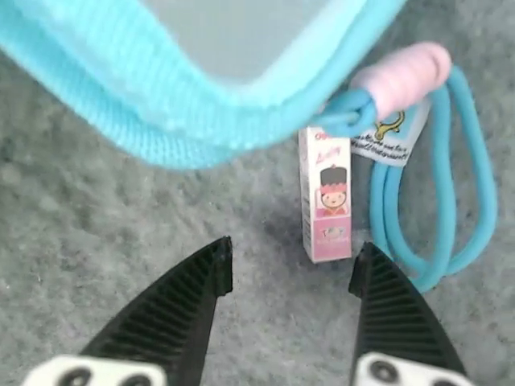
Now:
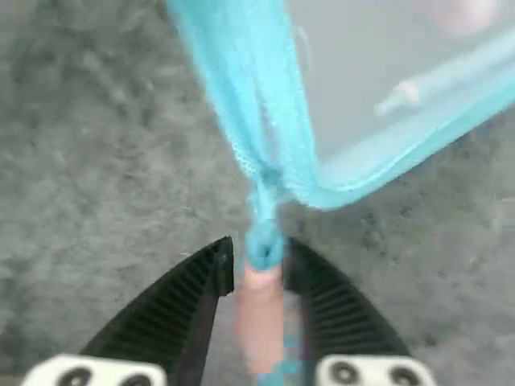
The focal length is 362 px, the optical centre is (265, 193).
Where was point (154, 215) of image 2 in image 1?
hidden
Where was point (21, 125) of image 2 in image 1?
out of view
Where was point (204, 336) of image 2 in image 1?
on the gripper
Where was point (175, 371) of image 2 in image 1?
on the gripper
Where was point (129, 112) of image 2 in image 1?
[65, 214]
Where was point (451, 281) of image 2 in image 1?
[487, 323]
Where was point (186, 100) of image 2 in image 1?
[124, 186]
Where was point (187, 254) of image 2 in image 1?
hidden
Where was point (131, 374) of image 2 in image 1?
on the gripper
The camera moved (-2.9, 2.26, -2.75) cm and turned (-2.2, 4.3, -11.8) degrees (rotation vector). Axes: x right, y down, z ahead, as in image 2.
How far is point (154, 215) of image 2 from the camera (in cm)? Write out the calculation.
Match in image 1: hidden, so can't triangulate
Depth ~ 18.2 cm
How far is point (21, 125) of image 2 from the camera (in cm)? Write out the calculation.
Match in image 1: out of view, so can't triangulate
Depth ~ 16.8 cm
